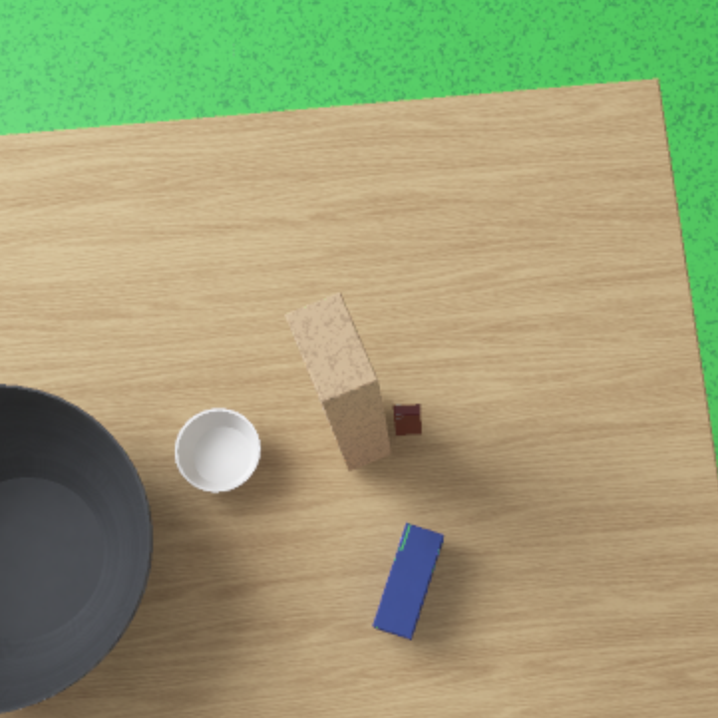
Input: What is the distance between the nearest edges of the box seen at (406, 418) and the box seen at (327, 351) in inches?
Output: 0.3
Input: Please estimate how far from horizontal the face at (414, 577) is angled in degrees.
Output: 0
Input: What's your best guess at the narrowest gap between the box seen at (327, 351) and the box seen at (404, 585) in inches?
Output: 1.9
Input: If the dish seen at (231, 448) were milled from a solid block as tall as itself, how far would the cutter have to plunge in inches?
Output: 0.7
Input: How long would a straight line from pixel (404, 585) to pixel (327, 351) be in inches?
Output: 7.5
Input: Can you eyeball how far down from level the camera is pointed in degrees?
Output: 73
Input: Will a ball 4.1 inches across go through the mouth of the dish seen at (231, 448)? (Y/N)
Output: N
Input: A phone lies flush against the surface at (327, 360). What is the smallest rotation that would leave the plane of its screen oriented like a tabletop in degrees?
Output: 0
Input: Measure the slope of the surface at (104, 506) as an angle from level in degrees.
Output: 38
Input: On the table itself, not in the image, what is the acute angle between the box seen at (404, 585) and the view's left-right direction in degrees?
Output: 71
